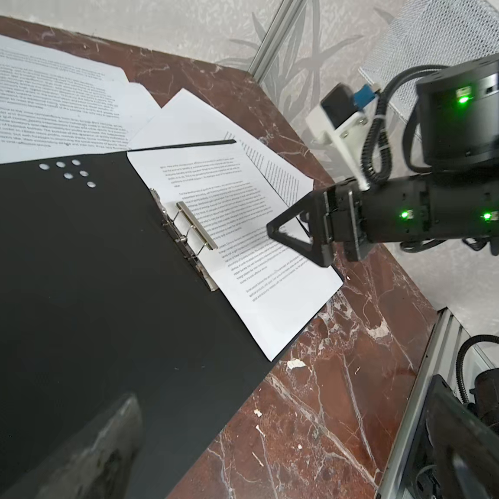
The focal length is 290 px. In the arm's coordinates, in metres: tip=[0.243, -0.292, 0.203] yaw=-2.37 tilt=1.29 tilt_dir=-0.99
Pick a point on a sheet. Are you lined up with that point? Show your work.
Sheet: pixel (277, 288)
Where the gripper would land if it went straight down: (133, 486)
Offset right in the picture ~ 0.117 m
Offset up in the picture ~ 0.205 m
Picture right, in the arm's axes = (cos(yaw), sin(yaw)) = (cos(-2.37), sin(-2.37)) = (-0.717, -0.697)
Picture up, in the arm's axes = (-sin(yaw), cos(yaw)) = (0.697, -0.717)
Move = offset right * picture right + offset up * picture up = 0.117 * (-0.717, -0.697) + 0.205 * (0.697, -0.717) = (0.059, -0.229) m
New position = tip + move = (0.243, -0.292) + (0.059, -0.229) = (0.302, -0.521) m
Distance to move = sqrt(0.059**2 + (-0.229)**2) = 0.236 m
Lined up (within 0.02 m)? 0.236 >= 0.02, so no
